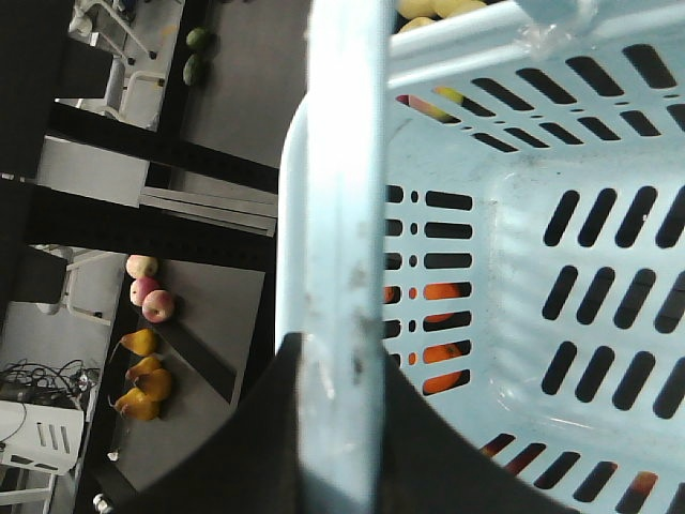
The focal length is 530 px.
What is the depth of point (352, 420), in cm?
7.8
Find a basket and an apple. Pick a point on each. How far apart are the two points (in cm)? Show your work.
Basket: at (536, 192), depth: about 30.4 cm
Apple: at (157, 304), depth: about 134.2 cm
Gap in the image plane: about 59.2 cm
Depth gap = 134.2 - 30.4 = 103.8 cm
Distance = sqrt(gap in the image plane^2 + depth gap^2) = sqrt(59.2^2 + 103.8^2) = 119.5 cm
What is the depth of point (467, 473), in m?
0.067
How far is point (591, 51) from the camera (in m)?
0.170
